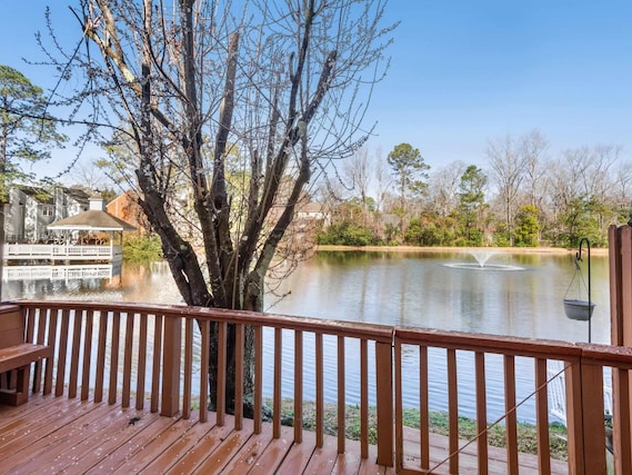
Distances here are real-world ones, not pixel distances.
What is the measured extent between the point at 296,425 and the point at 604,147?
43.0 feet

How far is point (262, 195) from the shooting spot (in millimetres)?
2459

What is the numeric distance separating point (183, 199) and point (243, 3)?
1.66 meters

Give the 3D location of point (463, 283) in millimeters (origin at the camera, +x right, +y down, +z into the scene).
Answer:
(4608, 1415, 9518)

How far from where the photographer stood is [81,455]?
1.56 meters

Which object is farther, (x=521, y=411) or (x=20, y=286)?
(x=20, y=286)

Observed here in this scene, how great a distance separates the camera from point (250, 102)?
2.42 metres

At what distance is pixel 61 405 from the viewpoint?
2.09 meters

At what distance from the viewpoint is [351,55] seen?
2348 millimetres

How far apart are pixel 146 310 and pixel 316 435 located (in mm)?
1296

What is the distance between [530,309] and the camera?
6918 mm

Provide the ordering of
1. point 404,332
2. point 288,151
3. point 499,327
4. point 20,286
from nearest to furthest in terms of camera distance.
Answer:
1. point 404,332
2. point 288,151
3. point 499,327
4. point 20,286

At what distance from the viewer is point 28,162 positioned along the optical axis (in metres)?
3.70

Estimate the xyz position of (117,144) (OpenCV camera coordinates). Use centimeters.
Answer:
(-151, -71, 234)

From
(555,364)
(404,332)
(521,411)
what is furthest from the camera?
(555,364)

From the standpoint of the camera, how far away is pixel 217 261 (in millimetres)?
2357

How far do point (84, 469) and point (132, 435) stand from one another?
29 cm

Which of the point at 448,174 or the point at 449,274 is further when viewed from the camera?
the point at 448,174

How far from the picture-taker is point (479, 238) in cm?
1317

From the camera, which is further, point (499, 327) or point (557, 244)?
point (557, 244)

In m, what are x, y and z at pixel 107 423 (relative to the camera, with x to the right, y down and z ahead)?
(-1.26, 1.12, 1.87)

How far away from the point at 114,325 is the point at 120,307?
14 centimetres

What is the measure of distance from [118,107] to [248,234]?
1.37 m
